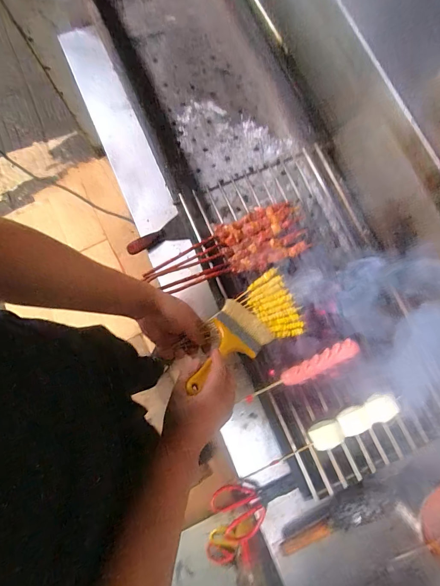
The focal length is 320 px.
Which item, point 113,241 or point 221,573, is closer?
point 221,573

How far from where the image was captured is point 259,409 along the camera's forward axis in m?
0.708

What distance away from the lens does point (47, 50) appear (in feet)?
4.210

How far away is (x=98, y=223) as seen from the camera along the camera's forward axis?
1.518 meters

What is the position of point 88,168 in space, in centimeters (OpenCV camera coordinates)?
(-61.9, -59.5, 153.0)

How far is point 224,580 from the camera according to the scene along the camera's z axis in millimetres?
1107

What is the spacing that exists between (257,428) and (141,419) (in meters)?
0.330

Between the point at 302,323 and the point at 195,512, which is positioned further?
the point at 195,512

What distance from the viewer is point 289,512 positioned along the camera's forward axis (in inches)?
26.30

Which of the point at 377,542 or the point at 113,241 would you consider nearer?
the point at 377,542

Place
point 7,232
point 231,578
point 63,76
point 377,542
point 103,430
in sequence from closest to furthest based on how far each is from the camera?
point 7,232
point 103,430
point 377,542
point 231,578
point 63,76

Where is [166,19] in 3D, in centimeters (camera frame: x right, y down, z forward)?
(-13.8, -70.8, 81.1)

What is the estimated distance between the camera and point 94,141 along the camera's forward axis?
1.505 m

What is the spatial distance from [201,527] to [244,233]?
1.087m

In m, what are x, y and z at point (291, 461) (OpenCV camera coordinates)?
(0.153, 0.356, 0.697)

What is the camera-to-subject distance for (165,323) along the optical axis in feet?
1.726

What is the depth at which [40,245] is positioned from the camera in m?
0.373

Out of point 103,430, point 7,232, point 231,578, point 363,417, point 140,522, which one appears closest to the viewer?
point 7,232

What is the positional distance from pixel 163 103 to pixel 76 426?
68.5cm

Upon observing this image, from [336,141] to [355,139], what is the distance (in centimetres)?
4.9

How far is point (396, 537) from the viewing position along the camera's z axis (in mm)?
653

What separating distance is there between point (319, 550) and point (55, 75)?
1.916m

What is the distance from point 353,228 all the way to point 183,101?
1.597 feet
